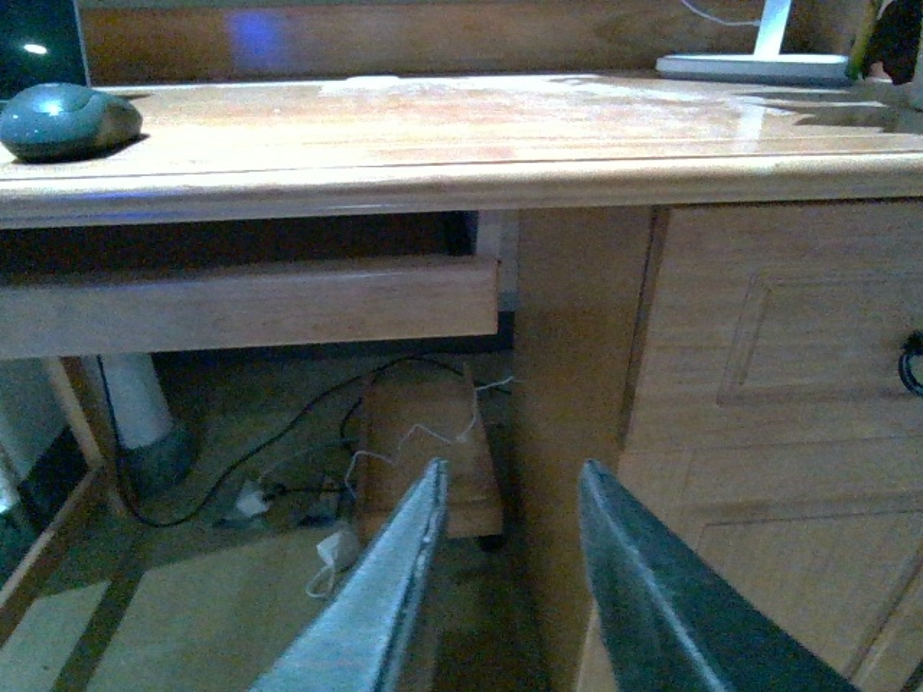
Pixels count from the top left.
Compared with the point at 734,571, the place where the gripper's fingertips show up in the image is higher.
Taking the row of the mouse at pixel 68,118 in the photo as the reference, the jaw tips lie below it.
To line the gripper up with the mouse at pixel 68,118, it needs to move 0.243 m left.
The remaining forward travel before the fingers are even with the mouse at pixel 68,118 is 0.286 m.
